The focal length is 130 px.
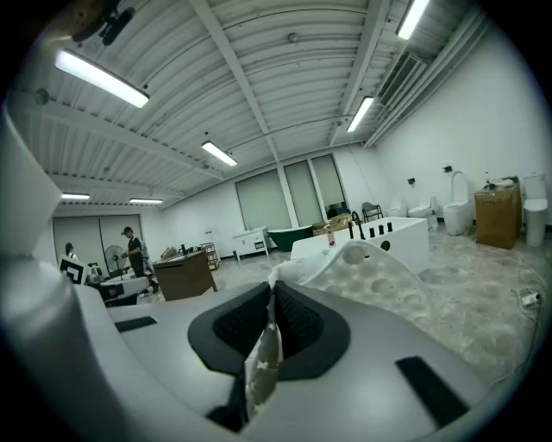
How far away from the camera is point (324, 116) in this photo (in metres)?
2.418

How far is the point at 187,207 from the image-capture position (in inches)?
182.86

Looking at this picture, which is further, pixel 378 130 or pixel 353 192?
pixel 353 192

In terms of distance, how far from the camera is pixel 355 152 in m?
3.639

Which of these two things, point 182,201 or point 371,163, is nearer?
point 371,163

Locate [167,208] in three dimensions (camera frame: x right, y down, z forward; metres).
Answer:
(-4.856, -0.417, 4.845)

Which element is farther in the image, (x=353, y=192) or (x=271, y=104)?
(x=353, y=192)

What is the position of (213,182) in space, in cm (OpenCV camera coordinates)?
(-219.9, -123.8, 423.7)

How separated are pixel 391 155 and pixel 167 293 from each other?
236.02 inches

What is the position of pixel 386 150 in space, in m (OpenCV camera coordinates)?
(3.346, -2.029, 2.961)

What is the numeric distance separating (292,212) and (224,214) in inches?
93.00

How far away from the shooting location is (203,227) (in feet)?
14.880

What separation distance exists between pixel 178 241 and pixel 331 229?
6.006m

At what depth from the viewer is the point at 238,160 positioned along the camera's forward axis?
11.838 feet

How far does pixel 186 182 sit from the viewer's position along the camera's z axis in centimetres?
381.4

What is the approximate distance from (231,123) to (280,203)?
8.890 ft

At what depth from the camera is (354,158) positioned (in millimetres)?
3651

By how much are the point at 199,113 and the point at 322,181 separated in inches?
145.40

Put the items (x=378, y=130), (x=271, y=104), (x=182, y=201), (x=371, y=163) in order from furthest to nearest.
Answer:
(x=182, y=201), (x=371, y=163), (x=378, y=130), (x=271, y=104)

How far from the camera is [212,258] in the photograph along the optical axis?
13.280 feet

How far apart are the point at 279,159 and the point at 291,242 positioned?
254.5cm

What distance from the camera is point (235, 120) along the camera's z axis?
2048mm

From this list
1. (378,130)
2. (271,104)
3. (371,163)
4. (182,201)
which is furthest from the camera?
(182,201)
